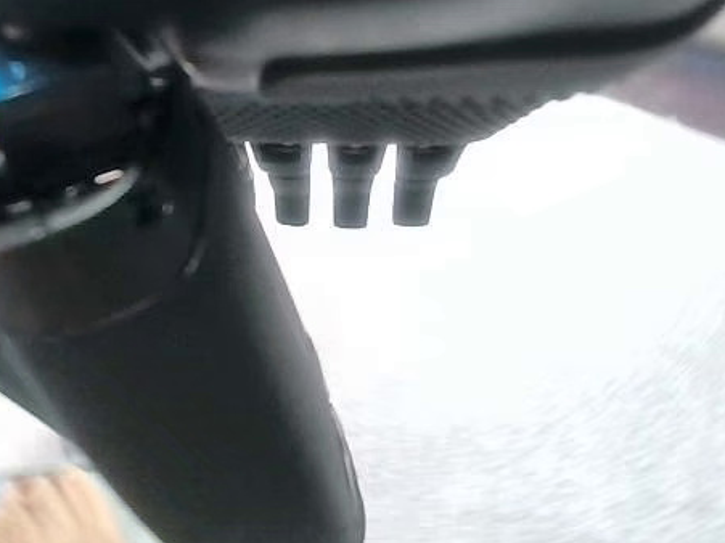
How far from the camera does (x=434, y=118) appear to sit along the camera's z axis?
71 mm

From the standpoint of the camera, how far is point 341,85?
5.8cm

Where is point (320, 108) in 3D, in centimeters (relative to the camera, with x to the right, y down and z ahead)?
(-0.6, -2.2, 6.5)

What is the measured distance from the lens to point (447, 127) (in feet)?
0.25

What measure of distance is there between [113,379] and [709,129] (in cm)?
97.0

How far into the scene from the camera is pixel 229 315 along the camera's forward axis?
0.06 metres

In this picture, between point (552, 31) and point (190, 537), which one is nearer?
point (552, 31)

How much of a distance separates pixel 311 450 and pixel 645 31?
0.07 meters

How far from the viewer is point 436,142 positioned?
0.08 metres

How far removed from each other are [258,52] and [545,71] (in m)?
0.03

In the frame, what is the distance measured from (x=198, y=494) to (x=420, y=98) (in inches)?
2.54

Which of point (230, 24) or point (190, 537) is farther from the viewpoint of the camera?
point (190, 537)

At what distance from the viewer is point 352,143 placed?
0.08m

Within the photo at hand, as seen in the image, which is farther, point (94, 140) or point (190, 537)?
point (190, 537)

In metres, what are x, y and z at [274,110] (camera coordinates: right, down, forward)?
(-0.012, -0.022, 0.064)

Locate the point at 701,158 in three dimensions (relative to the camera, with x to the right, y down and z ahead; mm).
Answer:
(501, -170, 776)

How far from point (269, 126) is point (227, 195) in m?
0.02

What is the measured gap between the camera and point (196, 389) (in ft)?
0.21

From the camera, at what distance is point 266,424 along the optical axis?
0.07m

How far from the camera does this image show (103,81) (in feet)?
0.16

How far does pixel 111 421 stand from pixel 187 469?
0.01 m
